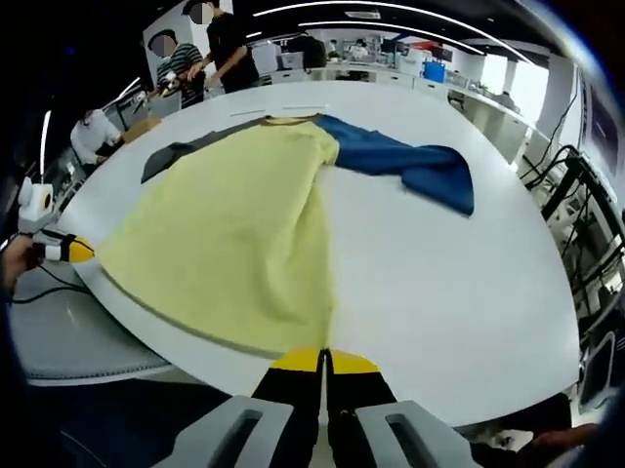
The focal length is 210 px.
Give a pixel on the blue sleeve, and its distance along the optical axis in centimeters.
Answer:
(415,164), 23.2 centimeters

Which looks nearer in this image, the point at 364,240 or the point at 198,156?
the point at 364,240

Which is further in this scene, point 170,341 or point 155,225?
point 155,225

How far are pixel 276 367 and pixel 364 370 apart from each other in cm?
4.0

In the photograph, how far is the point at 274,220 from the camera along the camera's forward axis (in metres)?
0.182

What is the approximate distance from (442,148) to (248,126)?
37.9cm

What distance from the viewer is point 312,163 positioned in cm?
23.0

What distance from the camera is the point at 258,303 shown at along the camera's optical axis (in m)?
0.141

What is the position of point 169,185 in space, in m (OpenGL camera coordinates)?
(-0.247, 0.110, -0.257)

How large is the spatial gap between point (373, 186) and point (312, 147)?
0.106 meters

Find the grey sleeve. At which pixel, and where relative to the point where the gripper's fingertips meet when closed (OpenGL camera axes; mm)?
(181, 154), offset (-308, 265, -200)

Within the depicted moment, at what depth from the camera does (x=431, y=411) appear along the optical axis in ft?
0.295

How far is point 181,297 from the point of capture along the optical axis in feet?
0.479

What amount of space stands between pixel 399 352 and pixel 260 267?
0.390 ft

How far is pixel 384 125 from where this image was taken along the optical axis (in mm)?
339

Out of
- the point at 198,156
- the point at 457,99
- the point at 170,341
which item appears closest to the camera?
the point at 170,341

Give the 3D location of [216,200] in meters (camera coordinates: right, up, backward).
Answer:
(-0.123, 0.062, -0.216)

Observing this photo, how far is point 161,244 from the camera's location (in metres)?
0.184

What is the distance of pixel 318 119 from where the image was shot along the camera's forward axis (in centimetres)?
34.5
